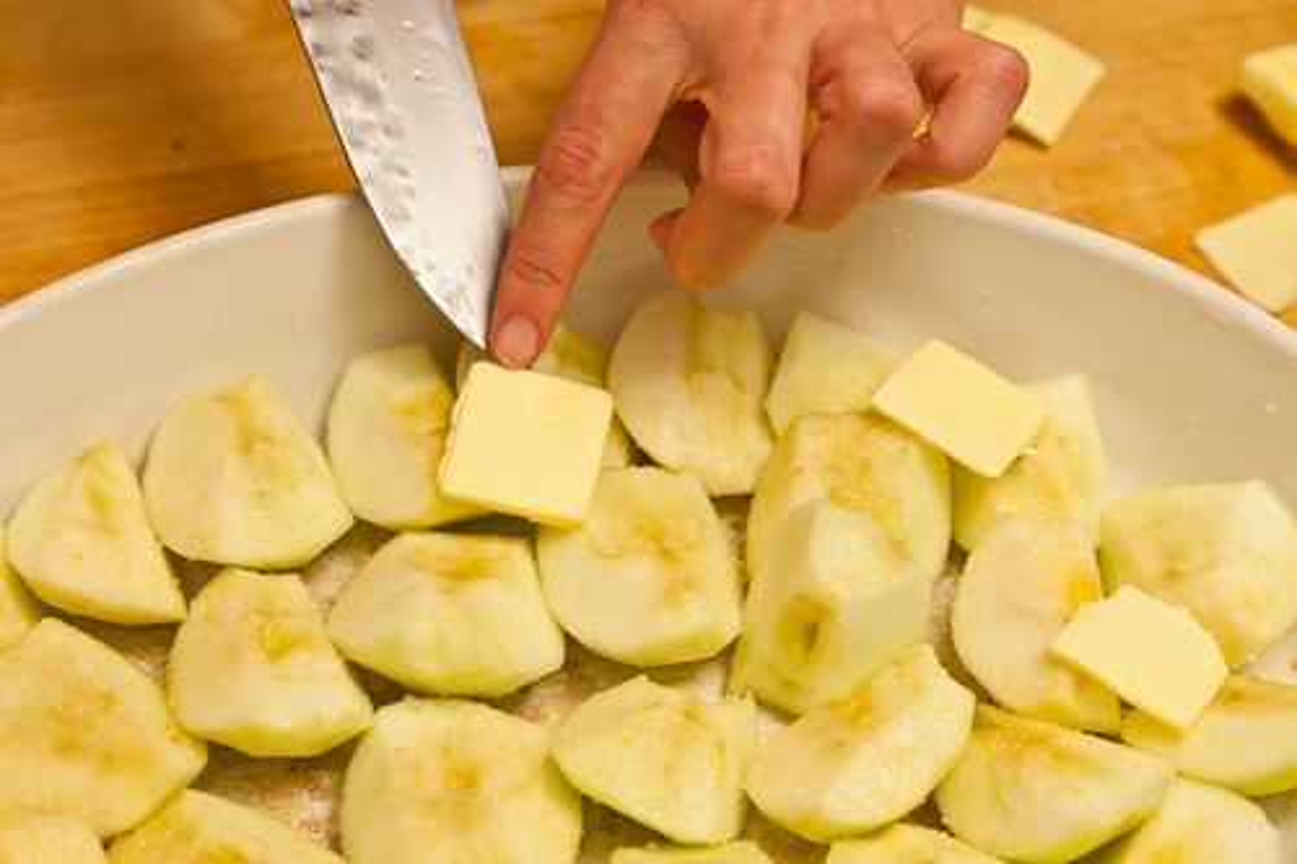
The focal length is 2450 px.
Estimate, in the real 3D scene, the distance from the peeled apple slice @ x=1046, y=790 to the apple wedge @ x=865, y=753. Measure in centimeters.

3.8 cm

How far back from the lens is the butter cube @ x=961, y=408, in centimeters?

56.4 cm

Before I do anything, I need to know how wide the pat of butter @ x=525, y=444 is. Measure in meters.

0.033 m

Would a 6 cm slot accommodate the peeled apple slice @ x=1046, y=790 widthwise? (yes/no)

yes

